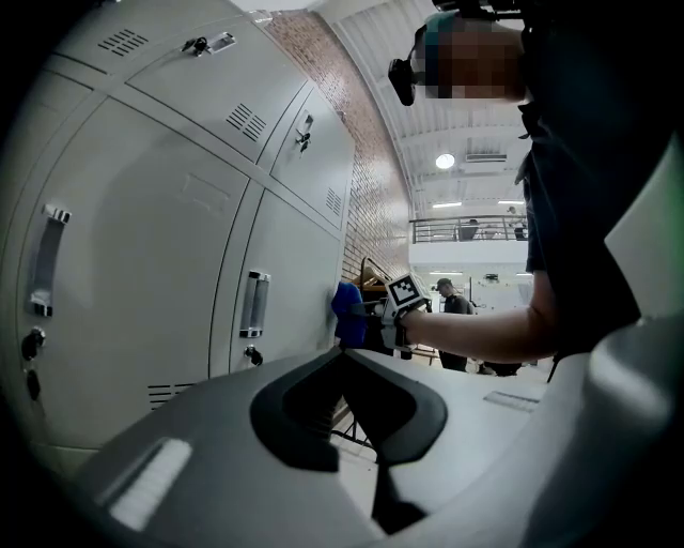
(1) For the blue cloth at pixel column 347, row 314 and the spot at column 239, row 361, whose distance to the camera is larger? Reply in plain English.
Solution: Of the pair the blue cloth at pixel column 347, row 314 and the spot at column 239, row 361, the one farther out is the blue cloth at pixel column 347, row 314.
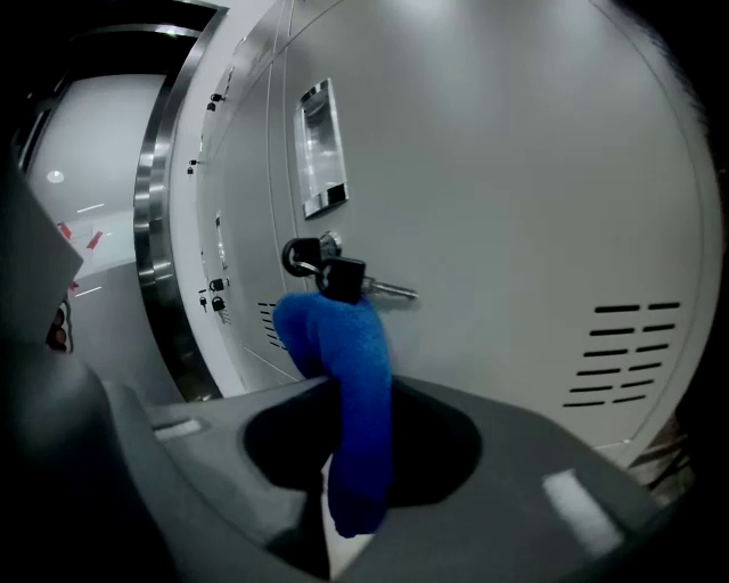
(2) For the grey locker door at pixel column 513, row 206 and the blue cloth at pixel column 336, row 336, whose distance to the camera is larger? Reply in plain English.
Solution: Of the pair the grey locker door at pixel column 513, row 206 and the blue cloth at pixel column 336, row 336, the one farther out is the blue cloth.
